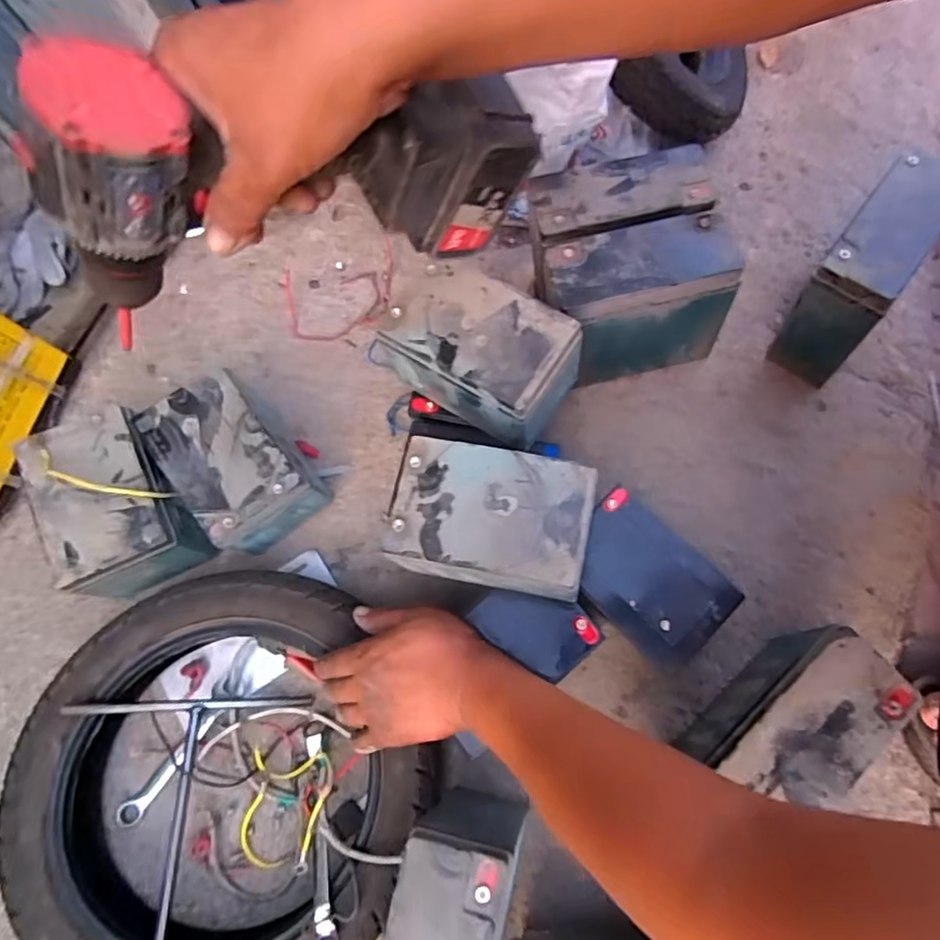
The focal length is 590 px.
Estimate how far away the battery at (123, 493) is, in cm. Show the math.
Opposite edges: (66, 422), (147, 591)
Physical size: about 18.0 cm
Apparent size = sqrt((147 - 66)^2 + (591 - 422)^2) = 187 px
Distance = focal length * physical size / apparent size = 590 * 18.0 / 187 = 56.8 cm
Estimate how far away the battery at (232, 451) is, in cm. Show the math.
Opposite edges: (175, 389), (289, 535)
Physical size: about 18.3 cm
Apparent size = sqrt((289 - 175)^2 + (535 - 389)^2) = 185 px
Distance = focal length * physical size / apparent size = 590 * 18.3 / 185 = 58.4 cm
